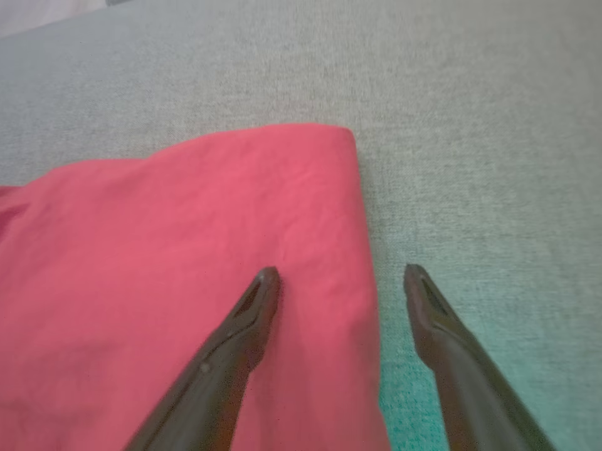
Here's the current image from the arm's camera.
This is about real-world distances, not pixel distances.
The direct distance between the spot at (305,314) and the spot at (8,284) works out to 11.9 centimeters.
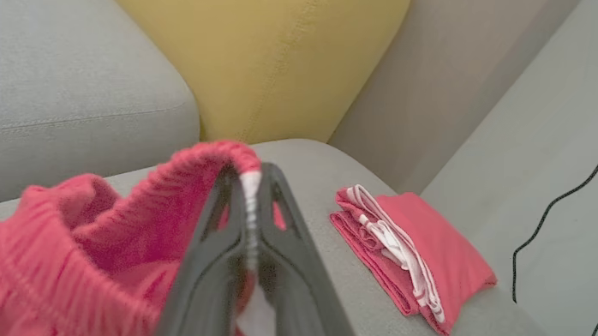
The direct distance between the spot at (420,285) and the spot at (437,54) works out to 47.1 centimeters.
